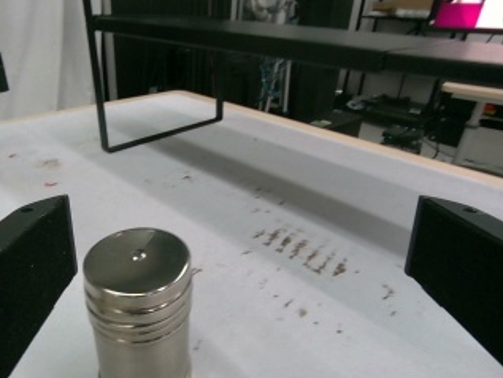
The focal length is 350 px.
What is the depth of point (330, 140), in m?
0.486
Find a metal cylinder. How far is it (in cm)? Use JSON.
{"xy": [137, 270], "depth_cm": 12.5}
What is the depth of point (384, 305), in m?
0.219
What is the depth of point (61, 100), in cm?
171.2
